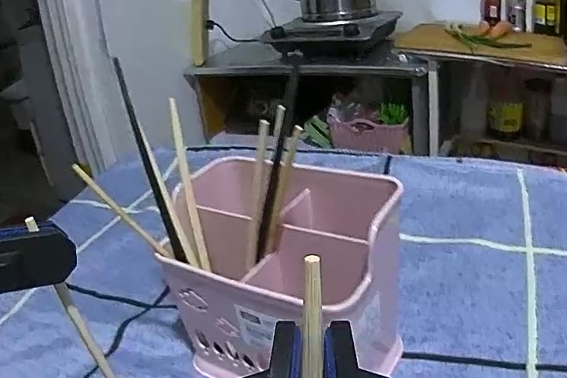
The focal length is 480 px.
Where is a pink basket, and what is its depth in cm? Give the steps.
Location: (359, 134)
Opposite edges: (330, 132), (408, 137)
Size in pixels = √((408 − 330)² + (137 − 132)²) = 78 px
True size ≈ 22.4 cm
Distance = focal length × true size ÷ size in pixels = 480 × 22.4 ÷ 78 = 137.8 cm
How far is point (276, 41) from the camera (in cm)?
127.5
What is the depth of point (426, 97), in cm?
116.9
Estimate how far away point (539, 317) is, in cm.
35.6
